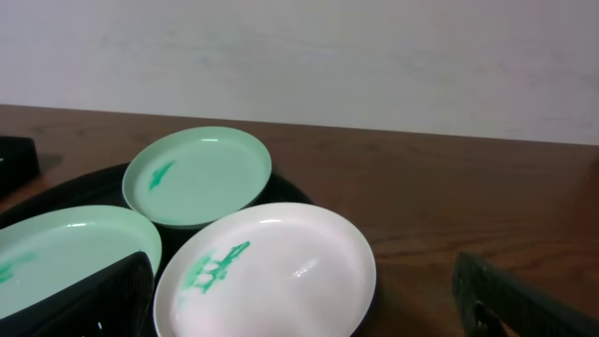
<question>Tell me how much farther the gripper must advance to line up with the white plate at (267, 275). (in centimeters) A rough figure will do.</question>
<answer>14</answer>
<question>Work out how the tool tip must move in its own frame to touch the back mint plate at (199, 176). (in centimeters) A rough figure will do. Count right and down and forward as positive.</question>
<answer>-13, 11, 29</answer>
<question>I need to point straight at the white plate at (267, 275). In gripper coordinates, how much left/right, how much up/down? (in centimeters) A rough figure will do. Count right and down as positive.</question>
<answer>-3, 14</answer>
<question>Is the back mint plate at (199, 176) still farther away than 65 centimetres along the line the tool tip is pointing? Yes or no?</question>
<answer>No</answer>
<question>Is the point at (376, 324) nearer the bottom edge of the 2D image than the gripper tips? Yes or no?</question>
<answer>Yes</answer>
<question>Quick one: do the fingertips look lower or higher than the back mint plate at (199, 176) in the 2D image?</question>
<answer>Lower</answer>
